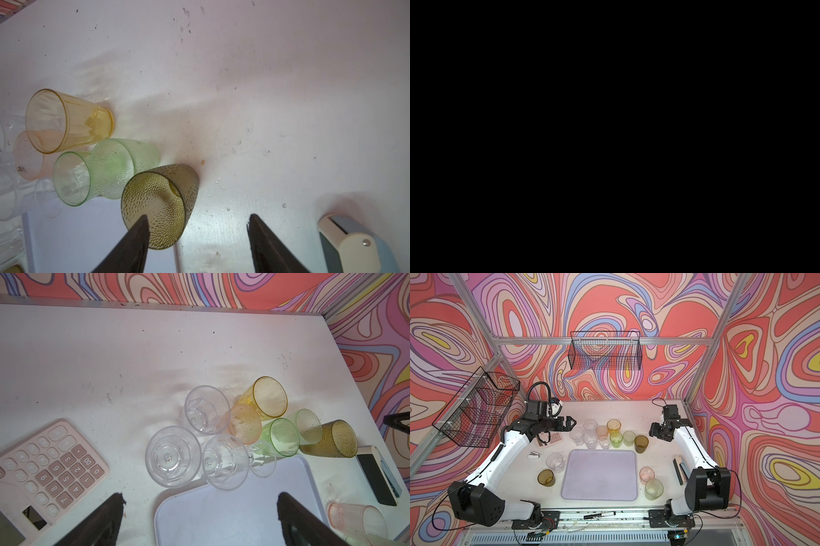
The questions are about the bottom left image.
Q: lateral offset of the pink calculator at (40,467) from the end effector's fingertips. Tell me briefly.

From here, 23.7 centimetres left.

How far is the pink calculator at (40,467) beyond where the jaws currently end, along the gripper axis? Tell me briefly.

Around 11.9 centimetres to go.

